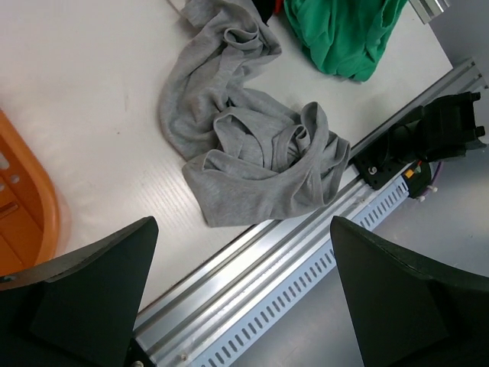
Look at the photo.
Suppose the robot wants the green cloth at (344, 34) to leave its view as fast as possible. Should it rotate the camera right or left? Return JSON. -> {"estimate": "left"}
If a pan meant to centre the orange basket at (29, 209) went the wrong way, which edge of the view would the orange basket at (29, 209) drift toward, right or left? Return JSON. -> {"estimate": "left"}
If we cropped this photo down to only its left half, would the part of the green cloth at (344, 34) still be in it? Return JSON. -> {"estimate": "no"}
